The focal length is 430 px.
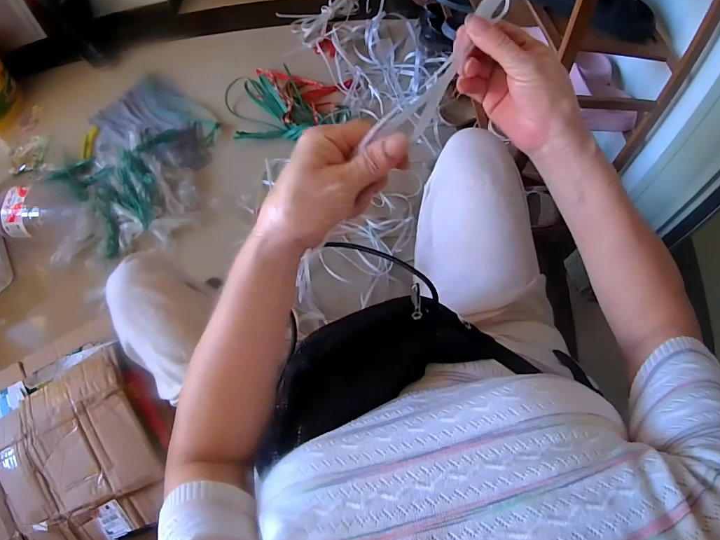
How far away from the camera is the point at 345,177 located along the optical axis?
27.8 centimetres

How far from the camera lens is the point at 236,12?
4.014 feet

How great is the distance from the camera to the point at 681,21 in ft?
1.427

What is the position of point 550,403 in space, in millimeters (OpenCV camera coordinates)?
(121, 86, 245)

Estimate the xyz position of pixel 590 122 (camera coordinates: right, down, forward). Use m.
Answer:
(0.378, -0.222, 0.593)

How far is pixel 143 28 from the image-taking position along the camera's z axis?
4.038 feet

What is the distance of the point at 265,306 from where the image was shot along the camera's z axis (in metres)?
0.301

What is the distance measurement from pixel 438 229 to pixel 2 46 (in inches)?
62.55

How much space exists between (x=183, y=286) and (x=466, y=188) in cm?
39.5

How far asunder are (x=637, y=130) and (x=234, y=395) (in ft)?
2.224

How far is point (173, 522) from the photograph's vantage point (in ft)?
0.785

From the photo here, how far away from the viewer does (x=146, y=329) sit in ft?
1.491

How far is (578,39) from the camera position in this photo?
1.319 feet

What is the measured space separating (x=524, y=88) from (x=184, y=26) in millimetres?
1385

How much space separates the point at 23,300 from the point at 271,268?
3.638 ft

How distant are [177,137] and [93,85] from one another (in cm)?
48.8

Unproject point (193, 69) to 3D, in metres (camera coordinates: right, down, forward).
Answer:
(-0.523, -0.633, 1.195)

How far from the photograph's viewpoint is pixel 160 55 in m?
1.227
